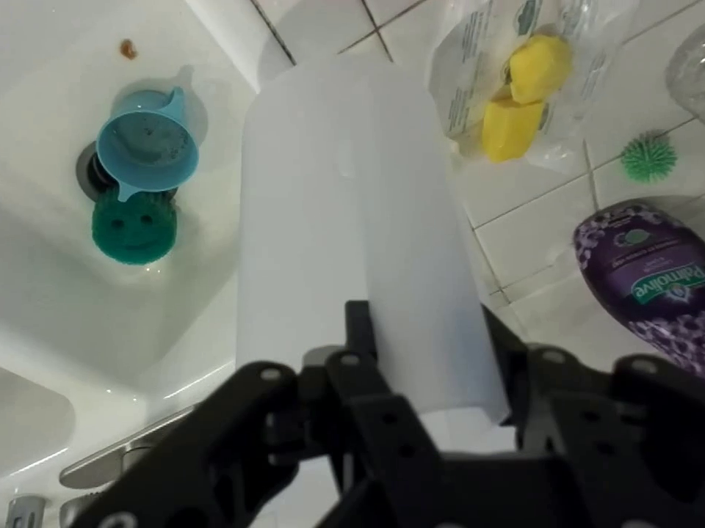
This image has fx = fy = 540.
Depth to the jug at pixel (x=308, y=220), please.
Roughly 17.8 centimetres.
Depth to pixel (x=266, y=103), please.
Roughly 21.7 centimetres.
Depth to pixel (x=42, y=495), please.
Roughly 73.2 centimetres.
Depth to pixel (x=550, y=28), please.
Roughly 38.1 centimetres.
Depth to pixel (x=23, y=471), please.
Roughly 67.2 centimetres.
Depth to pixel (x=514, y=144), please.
Roughly 41.2 centimetres.
